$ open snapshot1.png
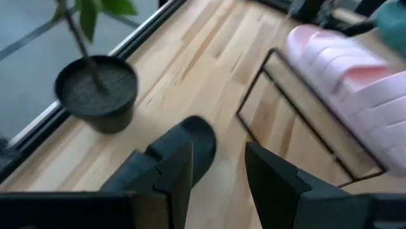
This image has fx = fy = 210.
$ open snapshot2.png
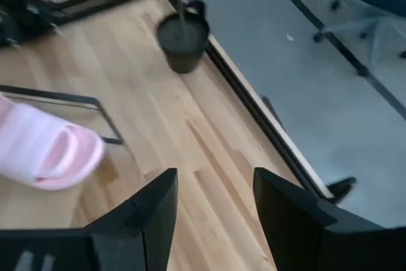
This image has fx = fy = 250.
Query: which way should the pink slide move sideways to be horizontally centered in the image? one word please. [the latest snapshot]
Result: Right
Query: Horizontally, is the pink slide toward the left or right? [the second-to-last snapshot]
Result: Right
